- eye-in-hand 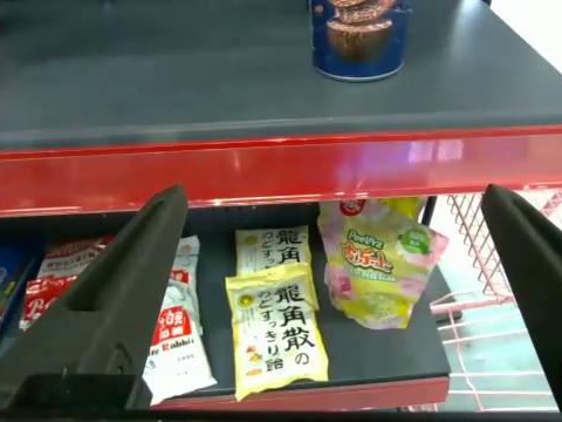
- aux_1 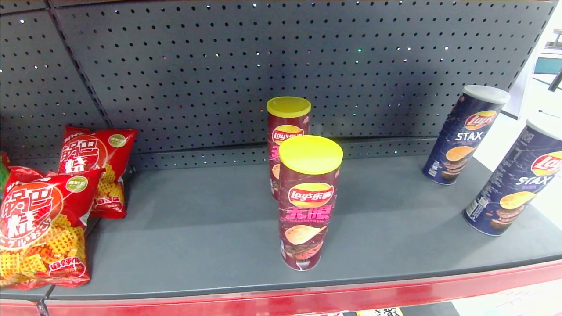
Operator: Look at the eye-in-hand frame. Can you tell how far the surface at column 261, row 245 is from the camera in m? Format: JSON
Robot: {"estimate_m": 0.609}
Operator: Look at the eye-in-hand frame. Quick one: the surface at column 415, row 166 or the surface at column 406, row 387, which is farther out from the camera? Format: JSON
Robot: {"estimate": "surface at column 406, row 387"}
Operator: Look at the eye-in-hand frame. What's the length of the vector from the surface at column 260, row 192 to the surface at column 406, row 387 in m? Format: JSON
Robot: {"estimate_m": 0.374}
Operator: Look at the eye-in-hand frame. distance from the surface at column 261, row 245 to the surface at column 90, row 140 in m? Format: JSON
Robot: {"estimate_m": 0.398}
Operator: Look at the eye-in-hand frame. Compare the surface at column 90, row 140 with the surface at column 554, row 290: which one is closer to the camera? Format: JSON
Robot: {"estimate": "surface at column 554, row 290"}
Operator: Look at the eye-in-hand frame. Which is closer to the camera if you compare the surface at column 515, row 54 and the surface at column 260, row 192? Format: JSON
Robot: {"estimate": "surface at column 260, row 192"}
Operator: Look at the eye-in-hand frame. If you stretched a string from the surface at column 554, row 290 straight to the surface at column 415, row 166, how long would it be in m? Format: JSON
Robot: {"estimate_m": 0.163}
